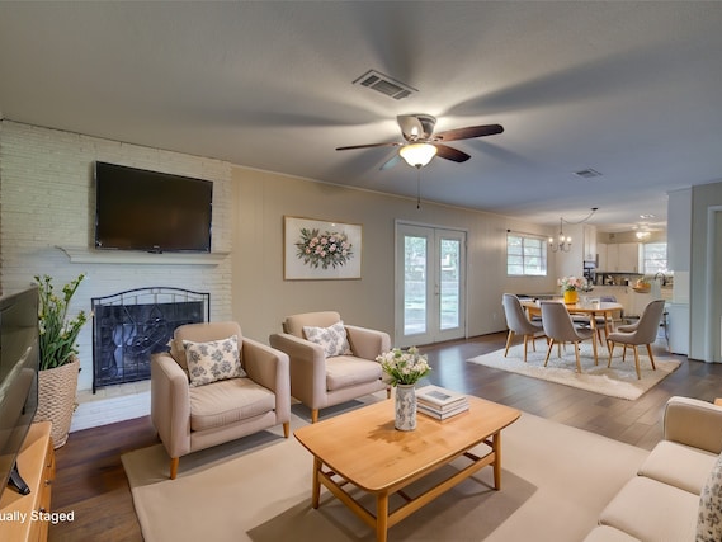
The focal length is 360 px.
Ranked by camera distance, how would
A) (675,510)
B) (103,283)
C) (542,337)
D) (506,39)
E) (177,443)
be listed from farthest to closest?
(542,337) → (103,283) → (177,443) → (506,39) → (675,510)

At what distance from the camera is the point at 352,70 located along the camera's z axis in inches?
82.6

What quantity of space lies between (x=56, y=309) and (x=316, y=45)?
9.61 ft

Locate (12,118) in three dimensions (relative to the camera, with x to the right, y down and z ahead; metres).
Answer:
(-2.72, -1.19, 2.86)

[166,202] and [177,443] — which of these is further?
[166,202]

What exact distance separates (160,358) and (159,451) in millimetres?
664

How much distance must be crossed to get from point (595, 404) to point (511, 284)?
4612mm

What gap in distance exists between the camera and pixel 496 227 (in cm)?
747

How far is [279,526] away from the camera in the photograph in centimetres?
189

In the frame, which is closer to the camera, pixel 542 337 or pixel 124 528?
pixel 124 528

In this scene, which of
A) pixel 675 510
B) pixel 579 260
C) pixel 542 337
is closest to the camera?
pixel 675 510

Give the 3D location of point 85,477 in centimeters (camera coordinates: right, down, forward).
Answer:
(-174, 131, 232)

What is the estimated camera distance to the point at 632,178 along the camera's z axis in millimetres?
4484

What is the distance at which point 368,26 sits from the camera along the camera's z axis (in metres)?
1.72

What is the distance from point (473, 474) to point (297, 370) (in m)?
1.60

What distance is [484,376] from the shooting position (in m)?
4.41

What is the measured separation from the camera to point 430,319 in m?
6.24

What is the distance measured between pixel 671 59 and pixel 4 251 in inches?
185

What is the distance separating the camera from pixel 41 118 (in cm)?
285

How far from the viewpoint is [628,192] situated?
5.25m

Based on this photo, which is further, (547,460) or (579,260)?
(579,260)

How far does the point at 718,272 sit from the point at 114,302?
7227mm

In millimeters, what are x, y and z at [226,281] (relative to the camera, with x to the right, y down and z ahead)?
(-1465, 111, 3983)
